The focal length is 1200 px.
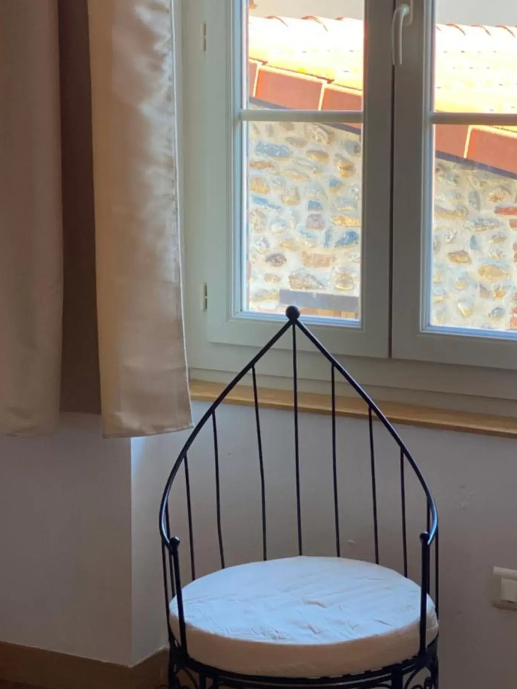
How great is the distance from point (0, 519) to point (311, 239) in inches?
37.1

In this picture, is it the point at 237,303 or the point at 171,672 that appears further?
the point at 237,303

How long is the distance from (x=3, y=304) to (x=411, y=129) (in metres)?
0.90

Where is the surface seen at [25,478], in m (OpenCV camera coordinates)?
(-0.51, 0.30, 2.69)

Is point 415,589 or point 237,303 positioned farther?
point 237,303

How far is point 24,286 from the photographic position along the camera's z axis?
7.98ft

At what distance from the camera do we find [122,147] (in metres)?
2.26

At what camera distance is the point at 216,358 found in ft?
8.93

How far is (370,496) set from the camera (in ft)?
8.13

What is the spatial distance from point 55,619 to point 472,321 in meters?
1.13

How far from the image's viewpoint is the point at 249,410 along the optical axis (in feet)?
8.51

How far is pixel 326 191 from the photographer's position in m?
2.55

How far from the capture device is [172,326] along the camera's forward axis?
2.36 meters

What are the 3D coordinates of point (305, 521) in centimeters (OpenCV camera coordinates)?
(10, 37, 256)

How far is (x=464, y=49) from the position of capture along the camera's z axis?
93.2 inches

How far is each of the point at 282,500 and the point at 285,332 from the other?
361 millimetres

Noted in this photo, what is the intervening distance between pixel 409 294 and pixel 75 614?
1018 millimetres

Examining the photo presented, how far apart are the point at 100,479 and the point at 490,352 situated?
2.88 ft

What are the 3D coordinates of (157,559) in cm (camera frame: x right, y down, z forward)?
(-22, 48, 269)

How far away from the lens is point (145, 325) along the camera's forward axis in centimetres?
233

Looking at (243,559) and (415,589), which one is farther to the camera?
(243,559)
